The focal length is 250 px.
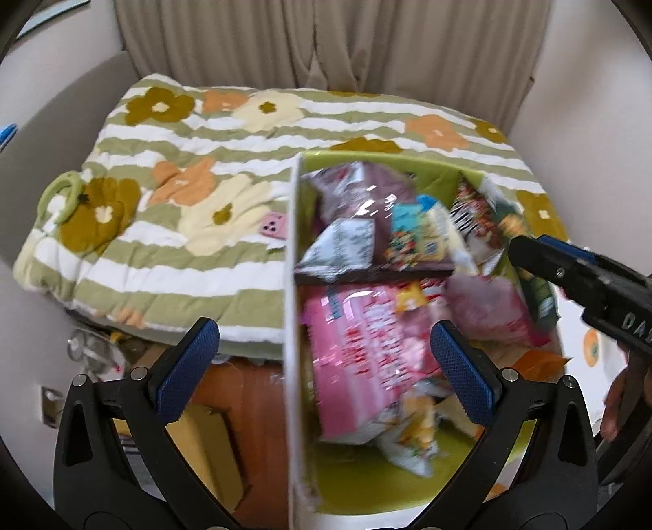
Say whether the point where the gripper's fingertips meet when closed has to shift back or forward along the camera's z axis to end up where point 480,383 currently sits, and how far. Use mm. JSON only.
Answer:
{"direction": "back", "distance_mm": 65}

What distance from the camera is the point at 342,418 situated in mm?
141

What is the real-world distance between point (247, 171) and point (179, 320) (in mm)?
441

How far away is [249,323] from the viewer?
436mm

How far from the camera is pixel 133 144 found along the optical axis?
58.4 centimetres

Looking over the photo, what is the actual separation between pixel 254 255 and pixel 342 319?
0.39m

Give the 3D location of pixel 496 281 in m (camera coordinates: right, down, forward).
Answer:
(0.145, 0.025, 0.178)

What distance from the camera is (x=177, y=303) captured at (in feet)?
1.43

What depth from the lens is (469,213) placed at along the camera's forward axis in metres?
0.23

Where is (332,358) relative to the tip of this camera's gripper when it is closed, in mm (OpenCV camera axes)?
(5, 37, 28)

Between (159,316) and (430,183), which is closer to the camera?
(430,183)

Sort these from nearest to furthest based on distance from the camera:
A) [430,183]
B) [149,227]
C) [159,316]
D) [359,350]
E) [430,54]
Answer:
[359,350], [430,183], [159,316], [149,227], [430,54]

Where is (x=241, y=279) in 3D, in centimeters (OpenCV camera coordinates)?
(-16.9, 5.6, 48.1)

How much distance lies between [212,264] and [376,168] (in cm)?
43.6

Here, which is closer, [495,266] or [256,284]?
[495,266]

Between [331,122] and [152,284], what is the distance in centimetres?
79.1

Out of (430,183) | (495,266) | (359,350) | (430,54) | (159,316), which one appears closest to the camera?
(359,350)

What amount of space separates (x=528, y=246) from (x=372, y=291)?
0.11m

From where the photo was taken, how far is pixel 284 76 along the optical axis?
1019 millimetres

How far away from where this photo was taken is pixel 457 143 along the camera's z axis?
85.8cm

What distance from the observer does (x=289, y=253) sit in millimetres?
175

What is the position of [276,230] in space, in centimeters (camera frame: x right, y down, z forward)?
(-11.2, -4.6, 56.3)

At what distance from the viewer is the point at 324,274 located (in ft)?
0.53

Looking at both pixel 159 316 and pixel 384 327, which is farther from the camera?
pixel 159 316

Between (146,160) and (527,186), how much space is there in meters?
1.38

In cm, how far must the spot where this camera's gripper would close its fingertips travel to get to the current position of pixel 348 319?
3.9

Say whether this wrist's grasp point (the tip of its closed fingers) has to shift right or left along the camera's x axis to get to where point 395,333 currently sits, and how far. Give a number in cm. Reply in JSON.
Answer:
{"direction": "right", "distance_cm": 4.8}
